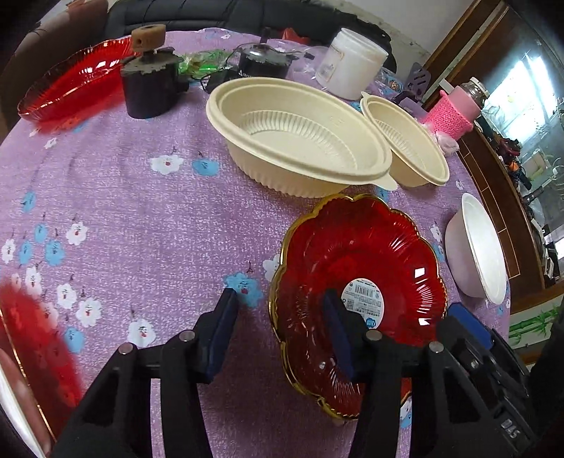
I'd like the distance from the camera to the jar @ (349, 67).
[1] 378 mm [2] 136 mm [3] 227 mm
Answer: [3] 227 mm
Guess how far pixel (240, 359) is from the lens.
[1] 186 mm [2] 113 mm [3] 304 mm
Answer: [2] 113 mm
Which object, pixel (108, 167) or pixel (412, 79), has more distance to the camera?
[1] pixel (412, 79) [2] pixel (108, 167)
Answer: [1] pixel (412, 79)
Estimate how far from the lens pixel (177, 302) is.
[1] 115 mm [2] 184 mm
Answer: [1] 115 mm
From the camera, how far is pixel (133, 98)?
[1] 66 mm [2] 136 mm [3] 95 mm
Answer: [2] 136 mm
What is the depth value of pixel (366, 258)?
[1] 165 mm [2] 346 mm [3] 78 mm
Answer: [1] 165 mm
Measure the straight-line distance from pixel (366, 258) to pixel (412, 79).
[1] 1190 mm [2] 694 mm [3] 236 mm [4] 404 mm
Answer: [4] 404 mm
